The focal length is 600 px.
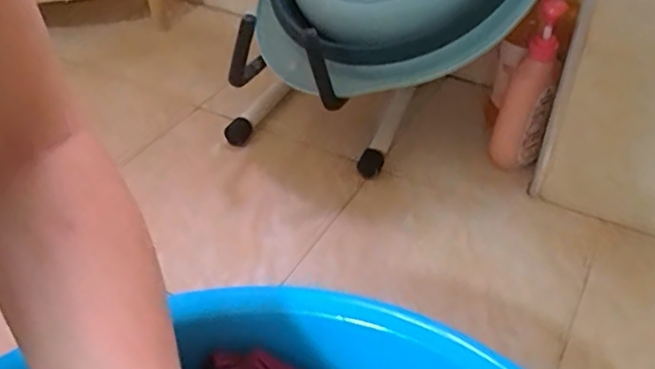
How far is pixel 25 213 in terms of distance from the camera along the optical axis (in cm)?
29.9

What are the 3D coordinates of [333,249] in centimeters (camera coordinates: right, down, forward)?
(0.8, 7.7, 70.9)

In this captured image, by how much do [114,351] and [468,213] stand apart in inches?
21.53

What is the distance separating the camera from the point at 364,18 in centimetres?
70.2

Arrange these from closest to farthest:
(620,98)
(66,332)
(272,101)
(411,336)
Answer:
(66,332) < (411,336) < (620,98) < (272,101)

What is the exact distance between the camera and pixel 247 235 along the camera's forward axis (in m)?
0.722

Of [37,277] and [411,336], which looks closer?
[37,277]

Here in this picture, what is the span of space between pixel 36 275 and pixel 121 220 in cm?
4.6

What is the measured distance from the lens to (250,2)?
1.087 m

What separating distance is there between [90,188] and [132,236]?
0.103 feet

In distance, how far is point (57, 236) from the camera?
0.975ft

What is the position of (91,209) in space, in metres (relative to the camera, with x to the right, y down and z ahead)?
(-0.116, 0.012, 0.307)

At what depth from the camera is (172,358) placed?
1.003 feet

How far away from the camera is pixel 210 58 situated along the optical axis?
3.784ft

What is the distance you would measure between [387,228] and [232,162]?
235mm

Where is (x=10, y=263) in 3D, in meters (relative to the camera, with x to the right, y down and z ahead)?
(-0.154, 0.039, 0.306)

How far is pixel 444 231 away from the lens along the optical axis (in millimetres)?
735

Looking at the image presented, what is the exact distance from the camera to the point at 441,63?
0.696 m

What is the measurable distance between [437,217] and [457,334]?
0.359 m

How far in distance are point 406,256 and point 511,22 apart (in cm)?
28.7

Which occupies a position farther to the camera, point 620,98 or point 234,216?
point 234,216

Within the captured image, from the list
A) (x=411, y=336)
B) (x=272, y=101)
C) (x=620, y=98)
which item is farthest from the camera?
(x=272, y=101)
